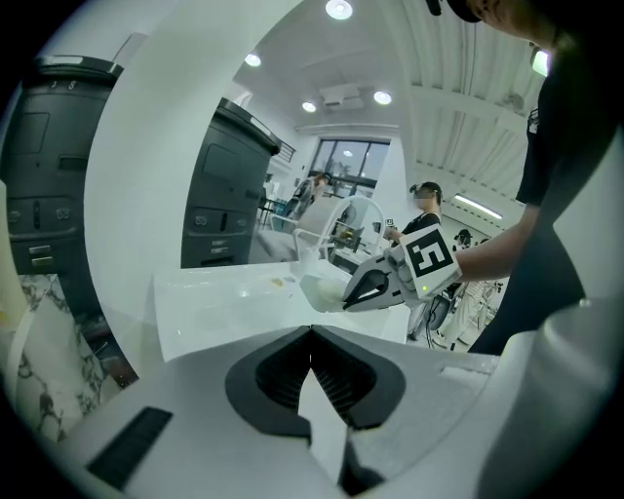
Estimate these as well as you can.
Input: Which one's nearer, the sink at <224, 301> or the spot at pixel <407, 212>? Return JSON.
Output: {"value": "sink at <224, 301>"}
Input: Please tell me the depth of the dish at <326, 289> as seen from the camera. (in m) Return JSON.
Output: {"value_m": 0.253}
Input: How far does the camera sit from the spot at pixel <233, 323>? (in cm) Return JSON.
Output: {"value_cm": 24.4}
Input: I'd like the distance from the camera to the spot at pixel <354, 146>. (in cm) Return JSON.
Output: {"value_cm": 520.8}
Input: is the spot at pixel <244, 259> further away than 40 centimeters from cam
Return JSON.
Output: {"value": true}
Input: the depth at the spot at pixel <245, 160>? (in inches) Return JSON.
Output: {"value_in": 22.9}
